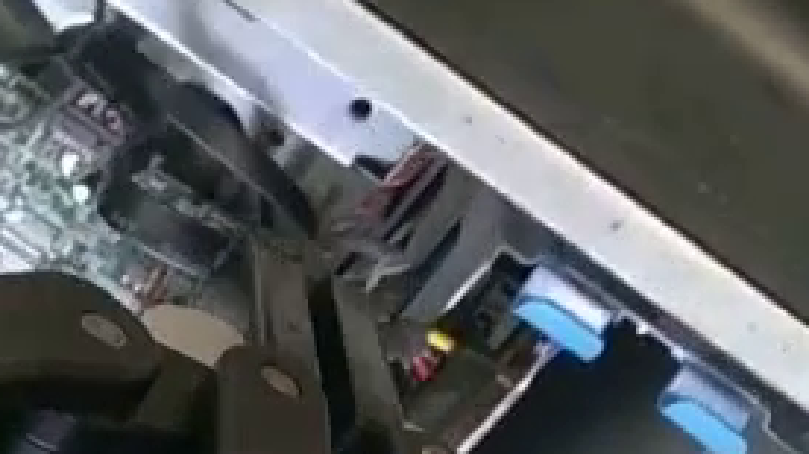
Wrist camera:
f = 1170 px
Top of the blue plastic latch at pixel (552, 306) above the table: 15 centimeters.
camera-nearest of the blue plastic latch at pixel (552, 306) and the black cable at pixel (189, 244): The blue plastic latch.
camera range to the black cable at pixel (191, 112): 34 centimeters.
